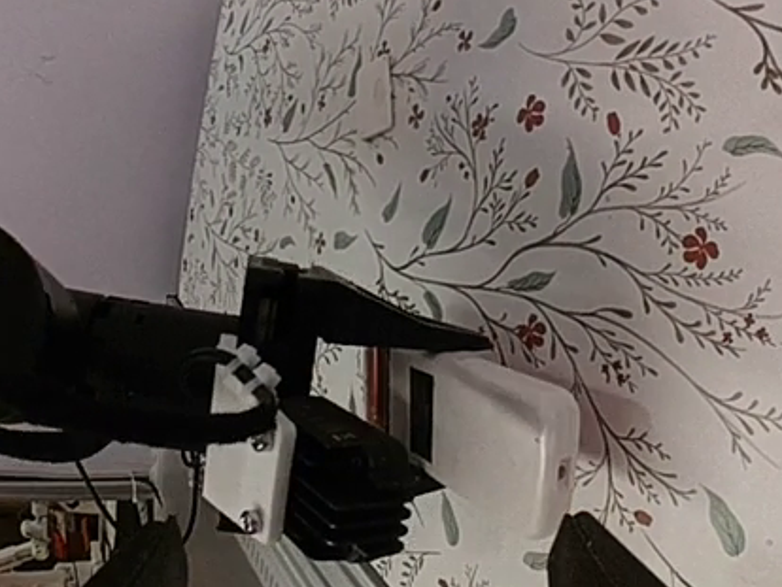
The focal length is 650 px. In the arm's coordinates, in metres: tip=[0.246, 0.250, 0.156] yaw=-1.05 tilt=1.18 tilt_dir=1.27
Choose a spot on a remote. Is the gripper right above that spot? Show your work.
Remote: at (503, 444)
Spot straight below the gripper: (766, 454)
Error right in the picture ~ -0.073 m
Error up in the picture ~ 0.013 m
Picture right, in the arm's axes = (cos(yaw), sin(yaw)) = (cos(-1.05), sin(-1.05)) = (0.498, -0.867)
Picture up, in the arm's axes = (-sin(yaw), cos(yaw)) = (0.867, 0.498)
Move = error right * picture right + error up * picture up = -0.073 * (0.498, -0.867) + 0.013 * (0.867, 0.498) = (-0.025, 0.070) m
Goal = tip + move = (0.246, 0.250) + (-0.025, 0.070) = (0.221, 0.320) m
Distance to move = sqrt((-0.025)**2 + 0.070**2) = 0.074 m
Lined up (within 0.02 m)? 0.074 >= 0.02, so no
